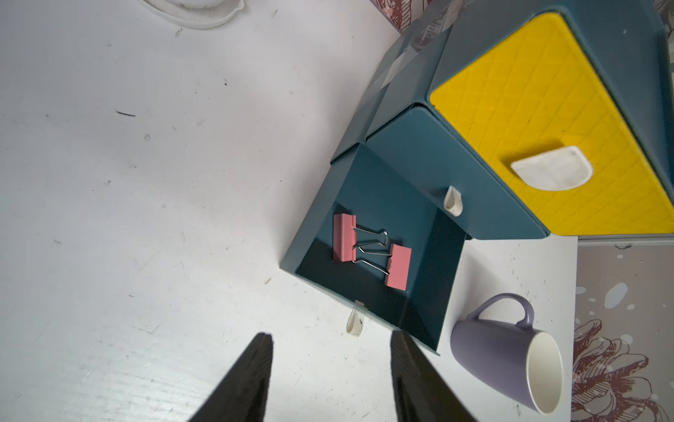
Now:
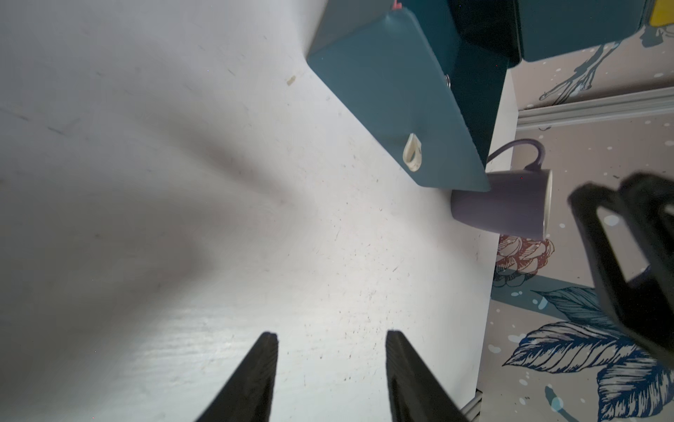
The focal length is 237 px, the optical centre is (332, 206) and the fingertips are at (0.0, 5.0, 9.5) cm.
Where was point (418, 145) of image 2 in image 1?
[360, 317]
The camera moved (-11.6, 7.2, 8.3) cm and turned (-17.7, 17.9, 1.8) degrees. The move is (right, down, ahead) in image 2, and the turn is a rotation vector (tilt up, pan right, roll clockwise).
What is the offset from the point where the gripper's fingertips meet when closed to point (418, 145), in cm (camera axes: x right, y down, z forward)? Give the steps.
In image 1: (360, 317)
Lens distortion: small
Corrected for the turn = (360, 317) rotated by (17.7, -17.9, -1.8) degrees = (288, 237)
Parallax in x = 288 - 418 = -130 px
Pixels from centre = 288 - 332 = -44 px
Depth = (focal length × move right - pixels from centre × move ahead) / parallax = (237 × (-11.6) - (-44) × 8.3) / (-130) = (-2749.2 - (-365.2)) / (-130) = -2384 / (-130) = 18.3 cm
Right of the camera ≈ 6.6 cm
Down from the camera ≈ -4.4 cm
From the fingertips = (right, down, depth) - fingertips = (6.6, -4.4, 18.3) - (0.0, 5.0, 9.5) = (6.6, -9.4, 8.8) cm
Would closing now pinch that exact spot? no
